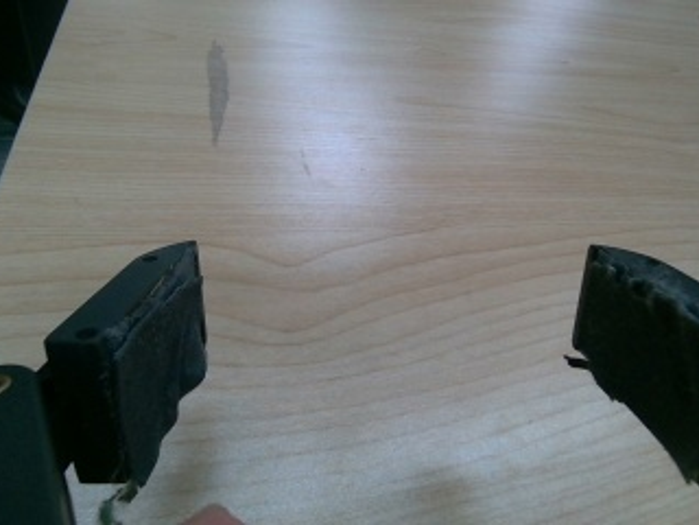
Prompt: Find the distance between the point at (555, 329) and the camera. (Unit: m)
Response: About 0.16 metres.

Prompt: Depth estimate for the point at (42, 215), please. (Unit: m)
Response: About 0.15 metres.

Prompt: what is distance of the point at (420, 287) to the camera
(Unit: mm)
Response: About 158 millimetres.

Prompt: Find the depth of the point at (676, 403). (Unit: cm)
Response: About 7 centimetres.

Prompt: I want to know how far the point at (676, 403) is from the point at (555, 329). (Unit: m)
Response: About 0.08 metres.

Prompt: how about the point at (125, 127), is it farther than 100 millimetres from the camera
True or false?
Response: True.

